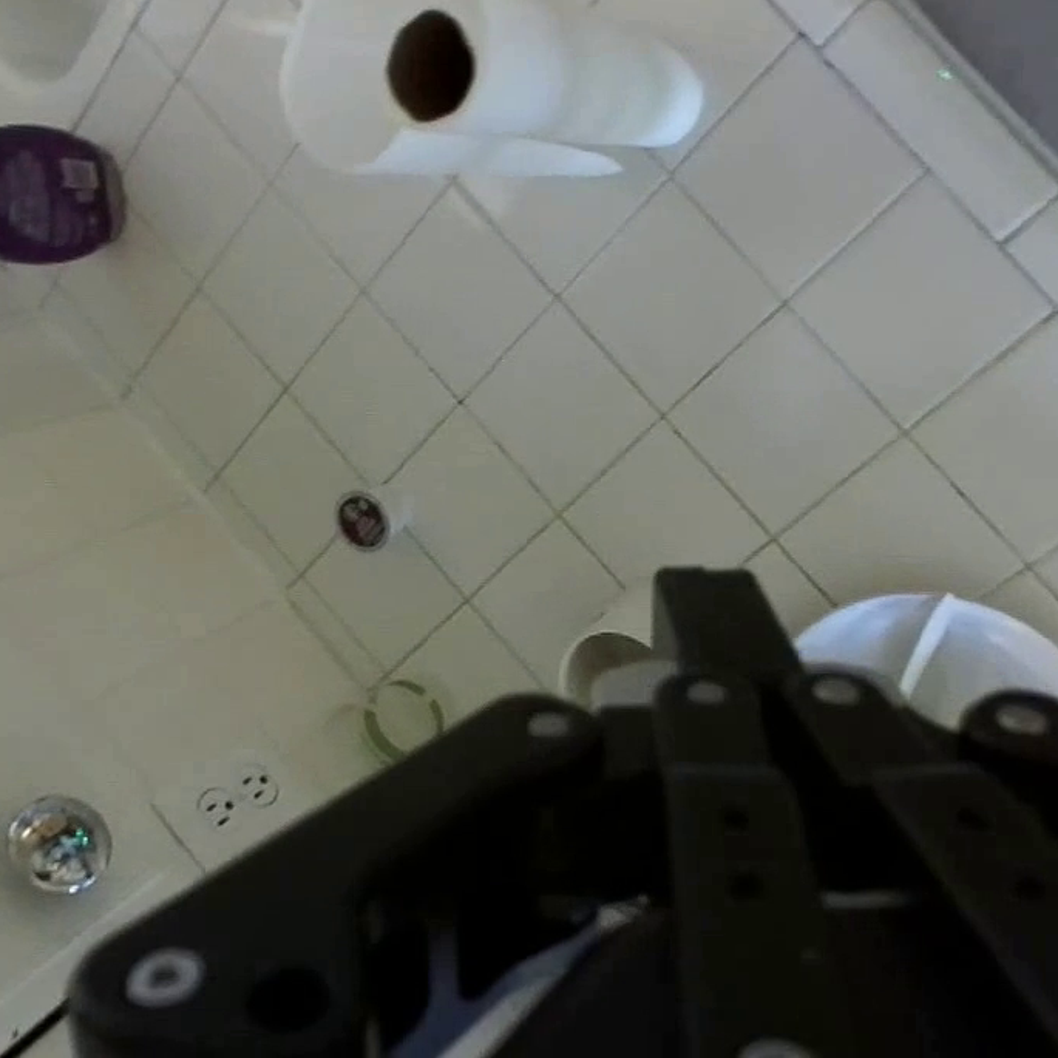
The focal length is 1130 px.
- A point further along the ray from the shiny knob @ column 59, row 836 past the matt white paper roll @ column 430, row 56 lies on which side of the matt white paper roll @ column 430, row 56, left or right?
- Right.
- If you index the photo as a matrix with rows counted from the top, does the shiny knob @ column 59, row 836 sit in a later row than the purple bottle @ column 11, row 195?
- Yes.
- Does reaching the purple bottle @ column 11, row 195 with the camera take a longer move than reaching the matt white paper roll @ column 430, row 56?
- Yes.
- Suppose the picture is mirrored top-to-bottom. Is the matt white paper roll @ column 430, row 56 then to the left or right of the shiny knob @ column 59, row 836?
- Right.
- If the robot must push one through a tight opening, which is the safer choice, the purple bottle @ column 11, row 195 or the shiny knob @ column 59, row 836?
- The shiny knob.
- If a printer prints this photo starting from its bottom edge, which of the shiny knob @ column 59, row 836 or the matt white paper roll @ column 430, row 56 gets printed first?
- The shiny knob.
